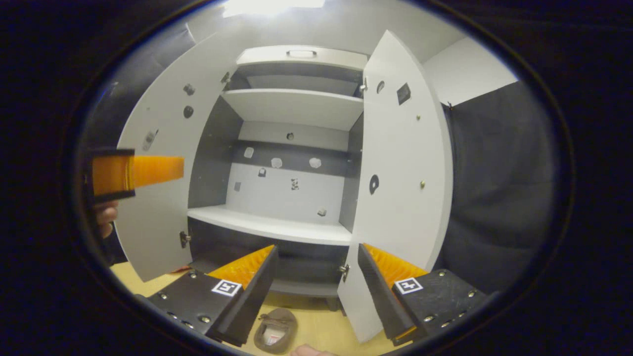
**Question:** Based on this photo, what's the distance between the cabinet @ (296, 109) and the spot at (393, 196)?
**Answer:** 483 mm.

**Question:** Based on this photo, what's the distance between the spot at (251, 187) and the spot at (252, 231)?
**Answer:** 326 mm.

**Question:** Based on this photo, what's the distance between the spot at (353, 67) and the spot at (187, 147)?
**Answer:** 589 mm.

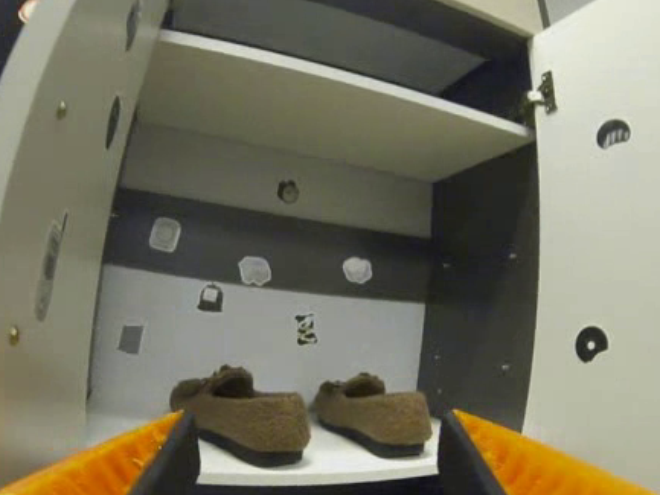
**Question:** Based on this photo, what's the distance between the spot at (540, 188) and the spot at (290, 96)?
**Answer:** 325 mm.

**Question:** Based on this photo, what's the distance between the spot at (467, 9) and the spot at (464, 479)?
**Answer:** 624 mm.

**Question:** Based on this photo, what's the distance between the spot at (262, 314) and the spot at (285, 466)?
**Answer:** 284 mm.

